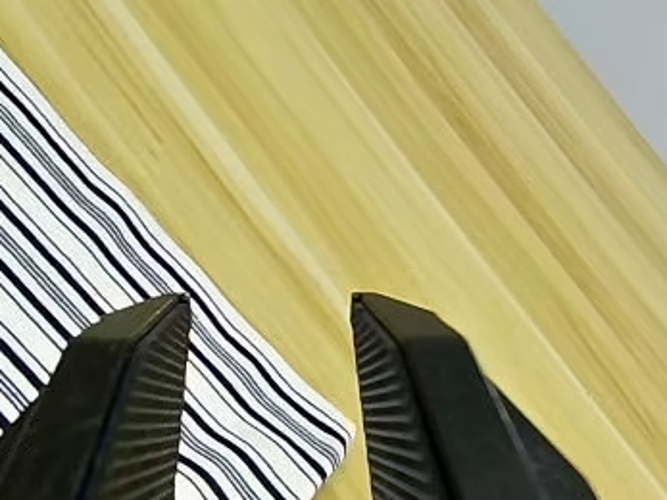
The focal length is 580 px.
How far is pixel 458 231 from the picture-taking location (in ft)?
1.227

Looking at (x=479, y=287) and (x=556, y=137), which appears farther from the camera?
(x=556, y=137)

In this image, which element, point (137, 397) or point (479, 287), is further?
point (479, 287)

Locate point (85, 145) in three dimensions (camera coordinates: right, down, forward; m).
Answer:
(-0.103, -0.044, 0.237)

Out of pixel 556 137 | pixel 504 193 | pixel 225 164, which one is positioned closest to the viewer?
pixel 225 164

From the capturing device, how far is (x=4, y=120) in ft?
0.721

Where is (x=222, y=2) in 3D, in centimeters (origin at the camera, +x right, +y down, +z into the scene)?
(-6.5, -14.3, 33.9)

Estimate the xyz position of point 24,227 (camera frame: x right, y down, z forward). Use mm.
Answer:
(-113, -8, 204)

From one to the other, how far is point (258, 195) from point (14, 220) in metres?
0.114

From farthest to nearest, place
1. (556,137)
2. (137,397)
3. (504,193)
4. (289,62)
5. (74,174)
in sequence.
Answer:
(556,137) → (504,193) → (289,62) → (74,174) → (137,397)

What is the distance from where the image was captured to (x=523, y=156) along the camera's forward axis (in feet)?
1.572

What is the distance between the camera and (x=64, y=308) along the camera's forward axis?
20.0 cm

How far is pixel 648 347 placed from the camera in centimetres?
45.1

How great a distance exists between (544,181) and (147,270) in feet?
1.161

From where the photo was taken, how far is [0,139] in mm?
215

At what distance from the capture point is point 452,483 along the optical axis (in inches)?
2.29

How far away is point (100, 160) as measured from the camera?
238 millimetres

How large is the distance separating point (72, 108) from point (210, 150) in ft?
0.213

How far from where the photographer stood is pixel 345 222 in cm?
31.3

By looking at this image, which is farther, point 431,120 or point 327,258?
point 431,120

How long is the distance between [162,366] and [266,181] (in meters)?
0.218

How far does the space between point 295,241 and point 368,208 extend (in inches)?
2.46

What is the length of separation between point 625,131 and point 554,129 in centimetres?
16.2
